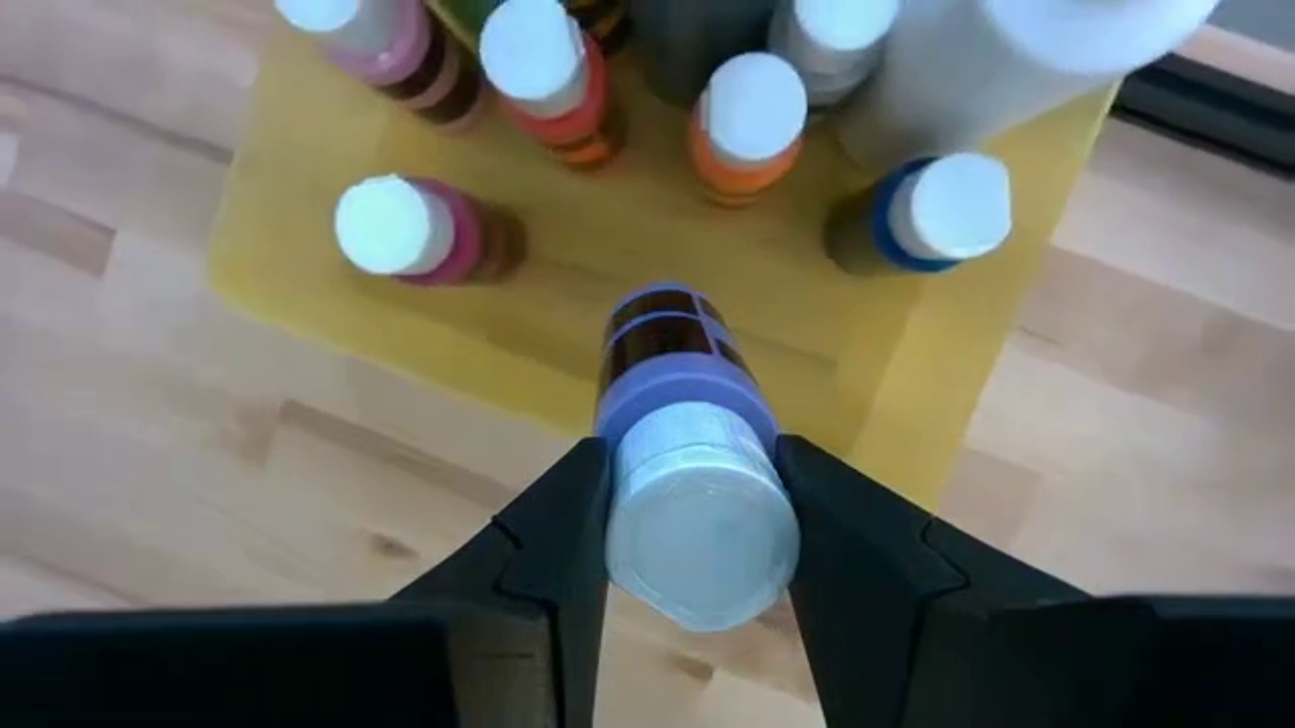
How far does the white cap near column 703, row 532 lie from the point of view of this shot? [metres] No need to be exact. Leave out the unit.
0.09
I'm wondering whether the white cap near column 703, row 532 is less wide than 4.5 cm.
Yes.
